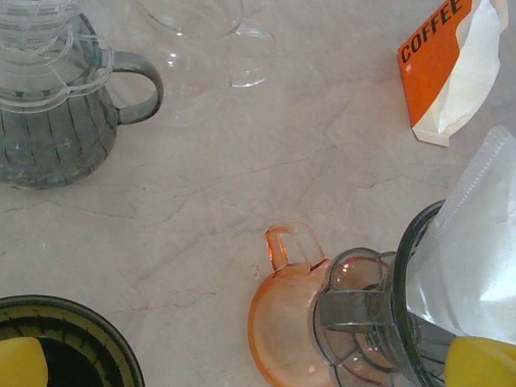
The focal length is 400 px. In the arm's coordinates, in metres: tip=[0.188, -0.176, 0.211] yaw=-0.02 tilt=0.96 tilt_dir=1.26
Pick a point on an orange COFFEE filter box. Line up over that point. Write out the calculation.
Orange COFFEE filter box: at (442, 59)
Where the gripper would land: (151, 378)
Error right in the picture ≈ 0.272 m
Error up in the picture ≈ 0.309 m
Picture right, in the arm's axes = (cos(yaw), sin(yaw)) = (cos(-0.02), sin(-0.02)) = (1.000, -0.020)
Picture up, in the arm's axes = (-sin(yaw), cos(yaw)) = (0.020, 1.000)
Move = error right * picture right + error up * picture up = 0.272 * (1.000, -0.020) + 0.309 * (0.020, 1.000) = (0.278, 0.304) m
Goal = tip + move = (0.188, -0.176) + (0.278, 0.304) = (0.466, 0.128) m
Length of the move = sqrt(0.278^2 + 0.304^2) = 0.412 m
Already lined up (within 0.02 m)? 0.412 >= 0.02, so no
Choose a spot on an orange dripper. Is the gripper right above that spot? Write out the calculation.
Orange dripper: at (289, 334)
Where the gripper would land: (151, 378)
Error right in the picture ≈ 0.115 m
Error up in the picture ≈ 0.036 m
Picture right, in the arm's axes = (cos(yaw), sin(yaw)) = (cos(-0.02), sin(-0.02)) = (1.000, -0.020)
Picture up, in the arm's axes = (-sin(yaw), cos(yaw)) = (0.020, 1.000)
Move = error right * picture right + error up * picture up = 0.115 * (1.000, -0.020) + 0.036 * (0.020, 1.000) = (0.116, 0.034) m
Goal = tip + move = (0.188, -0.176) + (0.116, 0.034) = (0.304, -0.142) m
Length of the move = sqrt(0.116^2 + 0.034^2) = 0.121 m
Lined up (within 0.02 m)? 0.121 >= 0.02, so no
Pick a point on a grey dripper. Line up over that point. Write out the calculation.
Grey dripper: at (380, 340)
Where the gripper would land: (151, 378)
Error right in the picture ≈ 0.090 m
Error up in the picture ≈ 0.015 m
Picture right, in the arm's axes = (cos(yaw), sin(yaw)) = (cos(-0.02), sin(-0.02)) = (1.000, -0.020)
Picture up, in the arm's axes = (-sin(yaw), cos(yaw)) = (0.020, 1.000)
Move = error right * picture right + error up * picture up = 0.090 * (1.000, -0.020) + 0.015 * (0.020, 1.000) = (0.090, 0.013) m
Goal = tip + move = (0.188, -0.176) + (0.090, 0.013) = (0.278, -0.163) m
Length of the move = sqrt(0.090^2 + 0.013^2) = 0.091 m
Already lined up (within 0.02 m)? 0.091 >= 0.02, so no
